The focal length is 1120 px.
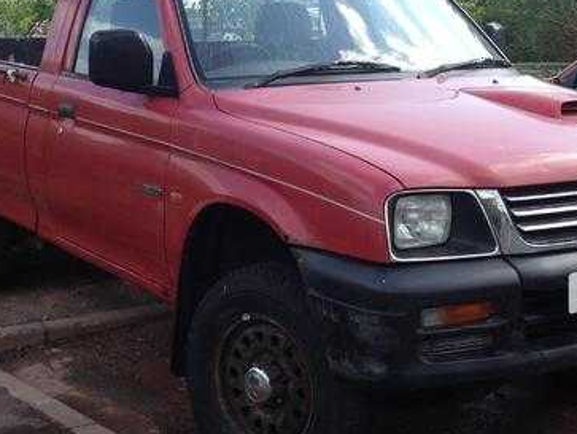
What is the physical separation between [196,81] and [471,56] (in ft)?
4.45

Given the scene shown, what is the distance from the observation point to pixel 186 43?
185 inches

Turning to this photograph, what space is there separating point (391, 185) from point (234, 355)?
1.04 meters

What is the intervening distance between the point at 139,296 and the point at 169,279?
7.53ft

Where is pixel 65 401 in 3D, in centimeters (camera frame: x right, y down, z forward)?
(-104, 86, 528)

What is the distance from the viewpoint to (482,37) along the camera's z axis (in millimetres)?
5426

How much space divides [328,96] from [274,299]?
93 centimetres

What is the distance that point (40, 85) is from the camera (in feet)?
18.5

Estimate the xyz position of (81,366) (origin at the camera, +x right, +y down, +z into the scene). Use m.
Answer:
(-1.06, 0.77, 5.80)

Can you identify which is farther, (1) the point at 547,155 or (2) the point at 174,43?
(2) the point at 174,43

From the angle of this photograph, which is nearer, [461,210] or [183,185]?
[461,210]

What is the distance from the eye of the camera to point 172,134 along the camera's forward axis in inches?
177

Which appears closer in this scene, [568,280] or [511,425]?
[568,280]

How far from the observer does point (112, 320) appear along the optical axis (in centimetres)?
639

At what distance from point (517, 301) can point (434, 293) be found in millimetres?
296

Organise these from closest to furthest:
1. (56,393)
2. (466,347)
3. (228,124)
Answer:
(466,347), (228,124), (56,393)

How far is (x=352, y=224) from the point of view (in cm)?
353

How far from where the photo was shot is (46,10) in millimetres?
12325

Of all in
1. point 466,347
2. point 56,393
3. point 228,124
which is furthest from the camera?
point 56,393

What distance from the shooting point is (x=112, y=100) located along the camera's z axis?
4.98 meters

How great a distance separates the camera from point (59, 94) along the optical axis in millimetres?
5424

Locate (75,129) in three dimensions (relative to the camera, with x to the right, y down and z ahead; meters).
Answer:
(-0.99, -0.41, 5.27)

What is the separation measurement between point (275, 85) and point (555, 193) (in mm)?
1323
